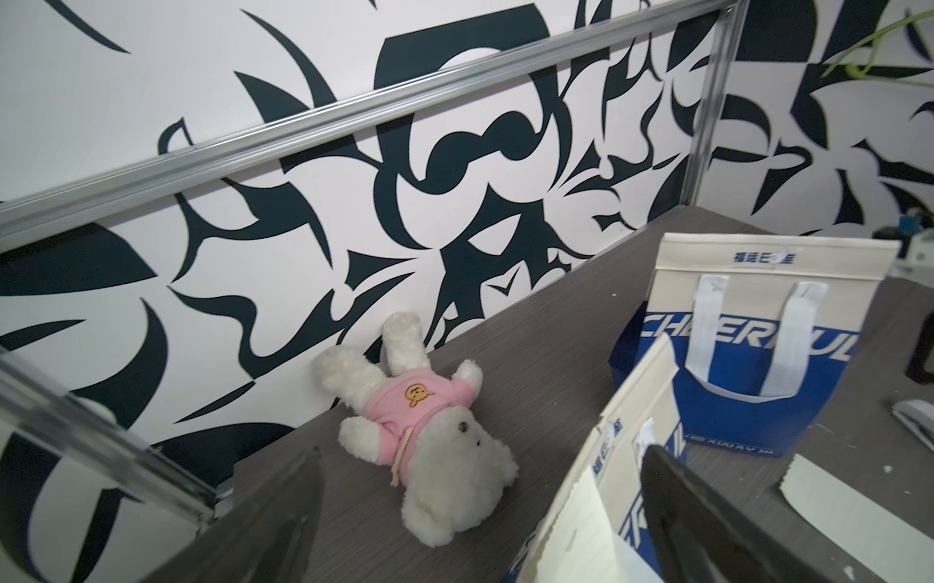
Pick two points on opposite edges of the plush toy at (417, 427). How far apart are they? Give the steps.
Physical size ≈ 17.2 cm
Edge pixels: (365, 459), (478, 391)
Size in the image = √((478 − 365)² + (459 − 391)²) = 132 px
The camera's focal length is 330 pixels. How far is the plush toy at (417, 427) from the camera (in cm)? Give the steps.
Depth = focal length × physical size / size in the image = 330 × 17.2 / 132 = 43.0 cm
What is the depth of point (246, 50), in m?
0.33
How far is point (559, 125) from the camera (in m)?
0.58
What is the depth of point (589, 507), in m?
0.18
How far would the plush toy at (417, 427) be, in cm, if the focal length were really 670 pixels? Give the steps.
Depth = focal length × physical size / size in the image = 670 × 17.2 / 132 = 87.3 cm
